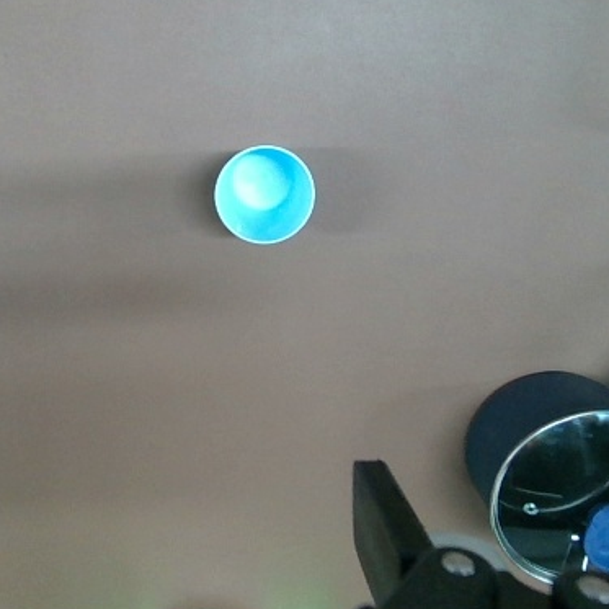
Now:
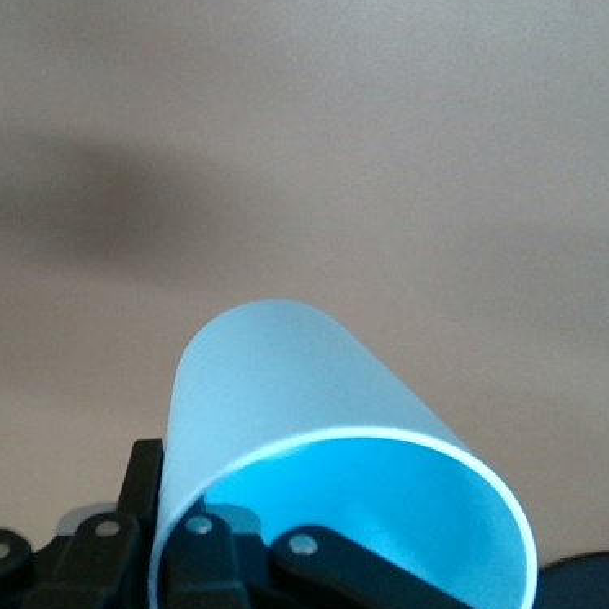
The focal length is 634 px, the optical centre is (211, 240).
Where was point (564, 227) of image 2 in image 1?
[405, 130]
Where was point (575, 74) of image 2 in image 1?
[376, 35]
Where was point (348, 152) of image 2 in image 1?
[257, 111]
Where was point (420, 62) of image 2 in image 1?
[284, 48]
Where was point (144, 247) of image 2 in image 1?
[147, 200]
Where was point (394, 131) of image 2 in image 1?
[281, 92]
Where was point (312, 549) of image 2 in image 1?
on the gripper
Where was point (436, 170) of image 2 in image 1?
[313, 111]
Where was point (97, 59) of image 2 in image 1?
[98, 87]
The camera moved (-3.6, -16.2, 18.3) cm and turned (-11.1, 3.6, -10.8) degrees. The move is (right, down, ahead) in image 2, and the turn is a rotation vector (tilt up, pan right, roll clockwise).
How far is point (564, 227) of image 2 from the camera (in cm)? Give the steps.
In image 1: (405, 130)
Lens distortion: small
Corrected for the turn = (405, 130) rotated by (11.1, -3.6, 10.8) degrees = (400, 38)
Parallax in y = 38 - 227 = -189 px
Pixels from centre = 38 - 240 = -202 px
Depth = (focal length × move down - pixels from centre × move ahead) / parallax = (634 × (-16.2) - (-202) × 18.3) / (-189) = (-10270.8 - (-3696.6)) / (-189) = -6574.2 / (-189) = 34.8 cm
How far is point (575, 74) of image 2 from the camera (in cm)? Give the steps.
In image 1: (376, 35)
Lens distortion: small
Corrected for the turn = (376, 35) rotated by (11.1, -3.6, 10.8) degrees = (395, -71)
Parallax in x = 395 - 575 = -180 px
Pixels from centre = 395 - 211 = 184 px
Depth = (focal length × move right - pixels from centre × move ahead) / parallax = (634 × (-3.6) - 184 × 18.3) / (-180) = (-2282.4 - 3367.2) / (-180) = -5649.6 / (-180) = 31.4 cm
